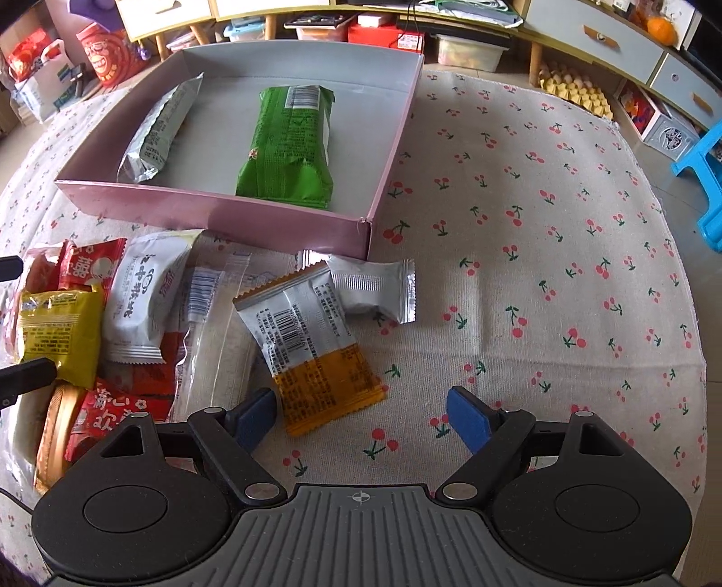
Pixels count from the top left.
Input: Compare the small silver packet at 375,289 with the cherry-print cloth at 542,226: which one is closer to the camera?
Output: The small silver packet.
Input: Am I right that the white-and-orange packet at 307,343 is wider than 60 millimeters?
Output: No.
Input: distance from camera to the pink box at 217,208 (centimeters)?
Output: 16.0 centimeters.
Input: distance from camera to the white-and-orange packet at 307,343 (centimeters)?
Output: 15.2 centimeters.
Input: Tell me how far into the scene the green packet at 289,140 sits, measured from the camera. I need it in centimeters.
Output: 16.8 centimeters.
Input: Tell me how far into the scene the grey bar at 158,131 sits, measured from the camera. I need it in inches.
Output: 7.6 inches.
